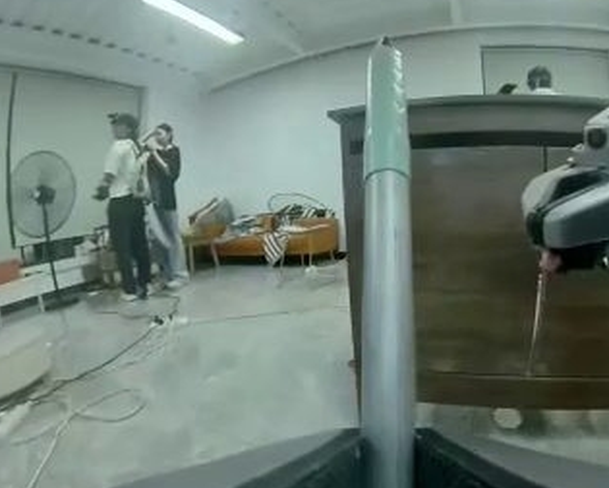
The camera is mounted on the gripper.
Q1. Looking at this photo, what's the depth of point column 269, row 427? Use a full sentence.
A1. Point column 269, row 427 has a depth from the camera of 75.5 cm.

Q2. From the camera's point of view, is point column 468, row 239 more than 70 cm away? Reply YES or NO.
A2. NO

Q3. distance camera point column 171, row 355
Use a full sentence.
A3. Point column 171, row 355 lies at roughly 134.6 cm from the camera.

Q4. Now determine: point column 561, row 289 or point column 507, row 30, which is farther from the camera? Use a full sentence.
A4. Looking at point column 561, row 289 and point column 507, row 30, the one further back is point column 507, row 30.

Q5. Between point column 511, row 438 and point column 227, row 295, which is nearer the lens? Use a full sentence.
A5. Comparing how far point column 227, row 295 and point column 511, row 438 are from the camera, the nearer is point column 511, row 438.

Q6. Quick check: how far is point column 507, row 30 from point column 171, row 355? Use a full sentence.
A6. The 3D distance between point column 507, row 30 and point column 171, row 355 comes to 449.4 cm.

